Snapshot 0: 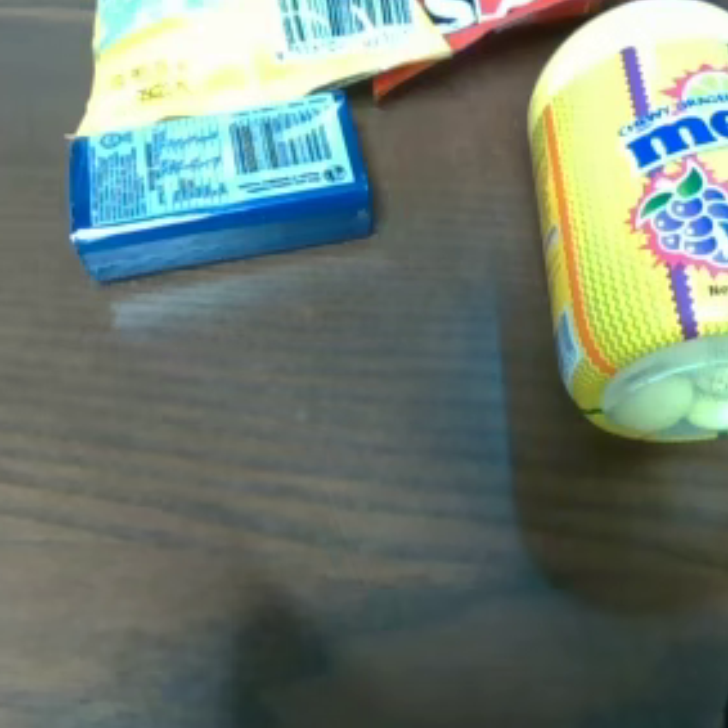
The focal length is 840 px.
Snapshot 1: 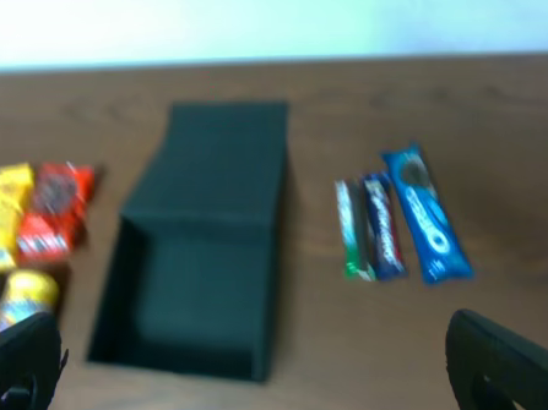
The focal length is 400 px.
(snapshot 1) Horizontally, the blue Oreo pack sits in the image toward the right.
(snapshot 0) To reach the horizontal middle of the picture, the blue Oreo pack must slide right.
